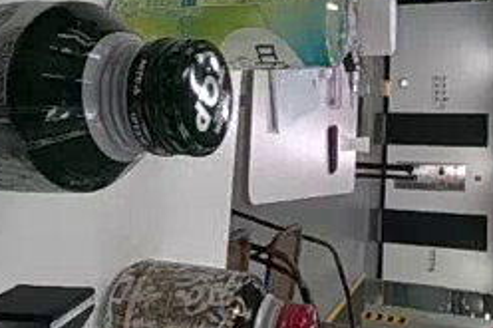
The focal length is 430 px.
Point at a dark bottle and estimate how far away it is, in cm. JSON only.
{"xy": [72, 98], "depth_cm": 13.1}
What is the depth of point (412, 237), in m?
9.331
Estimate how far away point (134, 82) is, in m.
0.134
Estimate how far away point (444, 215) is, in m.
9.209
